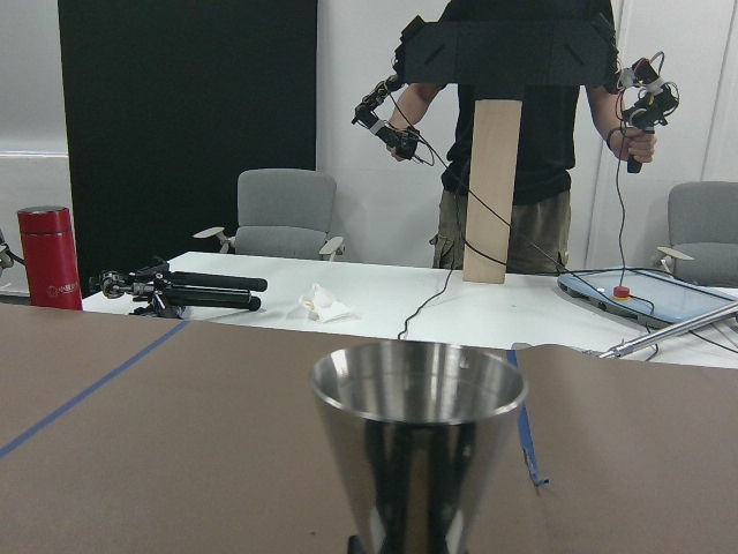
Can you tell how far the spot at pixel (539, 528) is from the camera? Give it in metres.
0.352 m.

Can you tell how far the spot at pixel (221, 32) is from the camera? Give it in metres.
2.277 m.

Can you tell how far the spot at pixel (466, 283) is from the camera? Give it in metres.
1.206 m.

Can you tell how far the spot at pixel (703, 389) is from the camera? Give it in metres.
0.532 m.

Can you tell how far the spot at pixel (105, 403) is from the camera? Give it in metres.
0.490 m.

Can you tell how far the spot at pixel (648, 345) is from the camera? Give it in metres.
0.843 m.

